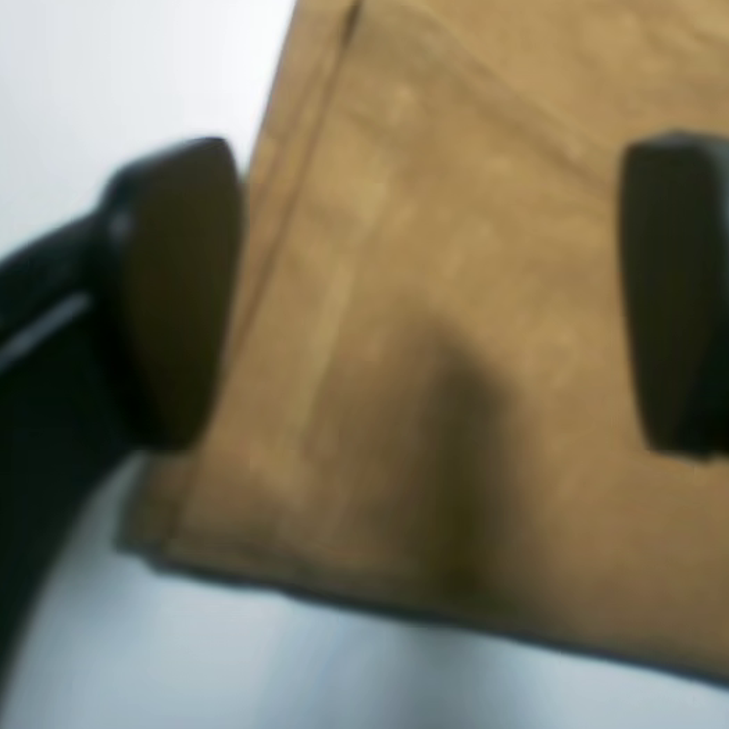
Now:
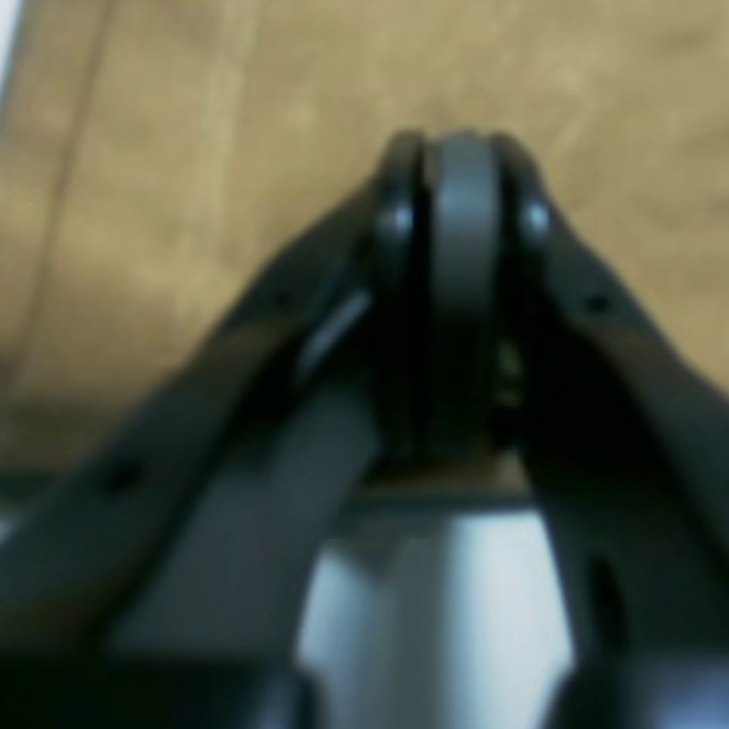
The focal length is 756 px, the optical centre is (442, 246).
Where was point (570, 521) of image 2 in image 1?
on the gripper
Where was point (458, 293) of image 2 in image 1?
moved
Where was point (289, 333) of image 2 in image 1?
on the gripper
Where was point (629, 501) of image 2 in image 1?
on the gripper
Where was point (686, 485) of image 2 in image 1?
on the gripper
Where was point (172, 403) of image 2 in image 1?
on the gripper
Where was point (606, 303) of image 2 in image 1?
on the gripper
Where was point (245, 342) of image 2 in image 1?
on the gripper
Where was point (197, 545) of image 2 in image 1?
on the gripper
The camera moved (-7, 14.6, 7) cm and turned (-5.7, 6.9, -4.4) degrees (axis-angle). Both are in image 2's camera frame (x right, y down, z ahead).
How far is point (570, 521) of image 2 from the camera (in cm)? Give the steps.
Match in image 1: it moves with the camera, so can't triangulate
Depth ~ 8.6 cm
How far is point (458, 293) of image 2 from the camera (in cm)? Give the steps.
Match in image 1: it moved, so can't triangulate
Depth ~ 9.5 cm
